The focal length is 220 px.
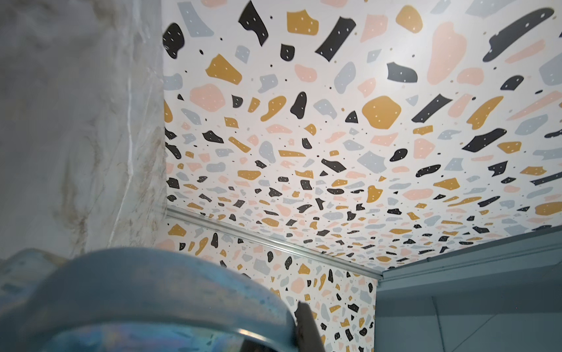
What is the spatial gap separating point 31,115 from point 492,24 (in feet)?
1.405

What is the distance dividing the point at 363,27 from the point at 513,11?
0.153 metres

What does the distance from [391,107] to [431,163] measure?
16.9 cm

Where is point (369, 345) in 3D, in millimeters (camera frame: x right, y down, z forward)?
(379, 675, 893)

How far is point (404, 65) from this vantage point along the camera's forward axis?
0.307m

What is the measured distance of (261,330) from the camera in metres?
0.065

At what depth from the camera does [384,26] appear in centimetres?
27.7

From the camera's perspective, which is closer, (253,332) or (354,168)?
(253,332)

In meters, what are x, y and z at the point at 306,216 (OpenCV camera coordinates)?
(0.081, 0.123, 0.698)

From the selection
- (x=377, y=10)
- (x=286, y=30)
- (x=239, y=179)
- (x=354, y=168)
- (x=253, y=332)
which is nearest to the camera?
(x=253, y=332)

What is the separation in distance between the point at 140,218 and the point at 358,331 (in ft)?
3.055

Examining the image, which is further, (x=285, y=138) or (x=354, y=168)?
(x=354, y=168)

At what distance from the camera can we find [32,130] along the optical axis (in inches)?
5.85

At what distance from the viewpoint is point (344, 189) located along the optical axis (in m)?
0.554

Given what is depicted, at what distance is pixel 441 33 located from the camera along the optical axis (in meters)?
0.272

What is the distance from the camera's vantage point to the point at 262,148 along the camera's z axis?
0.480 m

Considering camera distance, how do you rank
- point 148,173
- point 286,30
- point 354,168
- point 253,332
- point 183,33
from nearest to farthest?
1. point 253,332
2. point 286,30
3. point 183,33
4. point 148,173
5. point 354,168

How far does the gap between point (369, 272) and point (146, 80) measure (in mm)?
1058

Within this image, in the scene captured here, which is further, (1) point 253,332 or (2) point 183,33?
(2) point 183,33

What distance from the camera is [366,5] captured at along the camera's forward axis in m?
0.265

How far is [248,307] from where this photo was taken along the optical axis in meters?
0.066

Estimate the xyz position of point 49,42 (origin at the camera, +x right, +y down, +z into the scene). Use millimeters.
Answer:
(-139, -74, 142)

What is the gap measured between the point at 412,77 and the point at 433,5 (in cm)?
8.0
